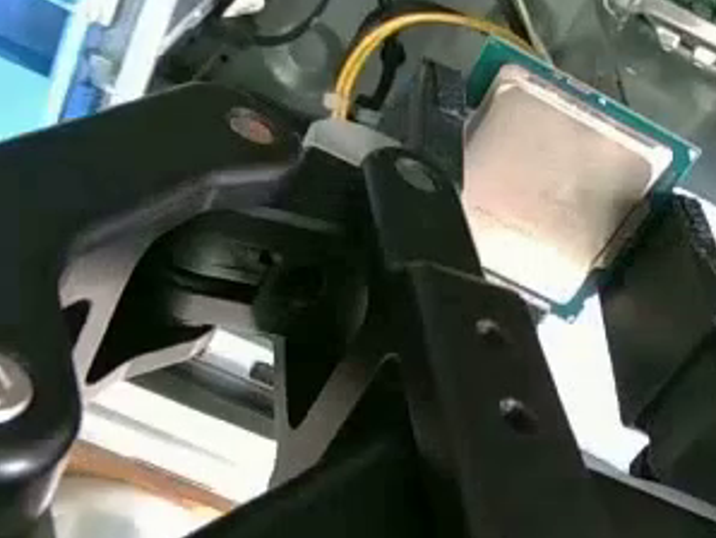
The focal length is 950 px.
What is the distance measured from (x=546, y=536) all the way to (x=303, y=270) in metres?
0.05

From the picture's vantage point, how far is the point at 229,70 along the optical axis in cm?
36.9

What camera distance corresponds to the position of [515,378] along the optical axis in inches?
3.31

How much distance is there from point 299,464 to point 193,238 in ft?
0.09

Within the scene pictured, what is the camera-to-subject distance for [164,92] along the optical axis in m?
0.11

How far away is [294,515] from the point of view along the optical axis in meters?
0.07

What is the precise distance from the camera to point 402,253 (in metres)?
0.10

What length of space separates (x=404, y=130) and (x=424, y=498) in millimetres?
69

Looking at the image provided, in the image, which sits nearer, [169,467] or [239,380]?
[239,380]

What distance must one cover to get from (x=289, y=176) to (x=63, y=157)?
0.082 ft

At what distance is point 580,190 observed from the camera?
146mm

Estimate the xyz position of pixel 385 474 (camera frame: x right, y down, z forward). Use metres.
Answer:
(0.002, 0.017, 0.078)

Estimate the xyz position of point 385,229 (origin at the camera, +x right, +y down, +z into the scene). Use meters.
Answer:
(0.003, -0.004, 0.100)

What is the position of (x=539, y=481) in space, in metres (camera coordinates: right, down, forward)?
(0.014, 0.017, 0.074)

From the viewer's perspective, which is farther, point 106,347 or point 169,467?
point 169,467

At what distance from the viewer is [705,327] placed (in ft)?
0.40

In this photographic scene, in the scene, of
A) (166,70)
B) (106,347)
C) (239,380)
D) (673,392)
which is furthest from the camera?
(239,380)

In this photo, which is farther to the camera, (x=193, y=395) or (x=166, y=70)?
(x=193, y=395)

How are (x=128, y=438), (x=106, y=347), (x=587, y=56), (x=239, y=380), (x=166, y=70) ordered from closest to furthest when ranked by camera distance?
(x=106, y=347), (x=166, y=70), (x=587, y=56), (x=239, y=380), (x=128, y=438)

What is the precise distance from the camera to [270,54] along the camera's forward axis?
36.6 cm

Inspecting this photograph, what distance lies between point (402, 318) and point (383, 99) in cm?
28.5

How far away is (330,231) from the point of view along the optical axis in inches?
4.24

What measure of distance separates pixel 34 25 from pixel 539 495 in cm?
16.4
